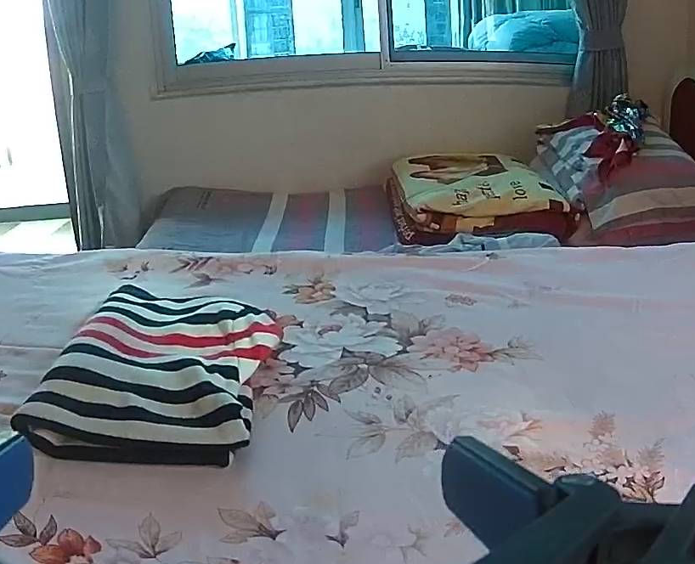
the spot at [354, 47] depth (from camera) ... 2.351 m.
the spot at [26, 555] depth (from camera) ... 0.404 m.
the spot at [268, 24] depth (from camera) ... 2.326 m.
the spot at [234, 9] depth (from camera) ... 2.299 m.
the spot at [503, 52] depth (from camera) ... 2.249 m.
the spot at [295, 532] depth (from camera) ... 0.453 m.
